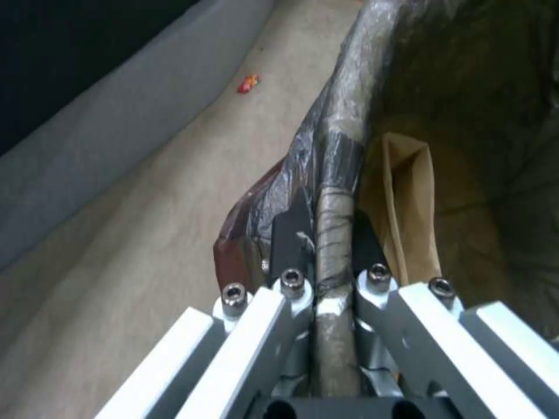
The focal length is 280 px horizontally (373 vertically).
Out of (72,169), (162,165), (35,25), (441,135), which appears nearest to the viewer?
(441,135)

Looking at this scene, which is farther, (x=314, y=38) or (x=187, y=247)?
(x=314, y=38)

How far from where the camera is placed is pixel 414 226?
0.215 meters

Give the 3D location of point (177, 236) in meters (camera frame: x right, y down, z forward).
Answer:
(-0.202, 0.038, 0.563)

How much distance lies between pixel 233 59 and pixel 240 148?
26.7 centimetres

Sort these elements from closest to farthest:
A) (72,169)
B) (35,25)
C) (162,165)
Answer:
(35,25) < (72,169) < (162,165)

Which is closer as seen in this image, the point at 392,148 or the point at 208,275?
the point at 392,148

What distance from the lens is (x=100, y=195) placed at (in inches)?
24.18

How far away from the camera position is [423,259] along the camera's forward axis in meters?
0.206

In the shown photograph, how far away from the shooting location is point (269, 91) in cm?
83.1

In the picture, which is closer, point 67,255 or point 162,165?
point 67,255

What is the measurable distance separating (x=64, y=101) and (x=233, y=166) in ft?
1.070

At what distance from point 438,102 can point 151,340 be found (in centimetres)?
46.2

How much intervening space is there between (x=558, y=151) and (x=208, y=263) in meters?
0.481

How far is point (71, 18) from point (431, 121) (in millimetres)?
496

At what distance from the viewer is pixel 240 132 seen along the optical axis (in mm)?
731

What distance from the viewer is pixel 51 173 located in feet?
1.653

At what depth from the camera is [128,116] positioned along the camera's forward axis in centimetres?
58.3

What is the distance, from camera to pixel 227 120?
0.757 m

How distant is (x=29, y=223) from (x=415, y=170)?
0.635 meters

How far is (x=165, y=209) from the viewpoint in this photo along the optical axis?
59.8 centimetres

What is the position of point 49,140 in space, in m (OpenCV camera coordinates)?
(-0.387, -0.089, 0.471)

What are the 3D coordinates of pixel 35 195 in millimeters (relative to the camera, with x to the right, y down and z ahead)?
(-433, -21, 496)
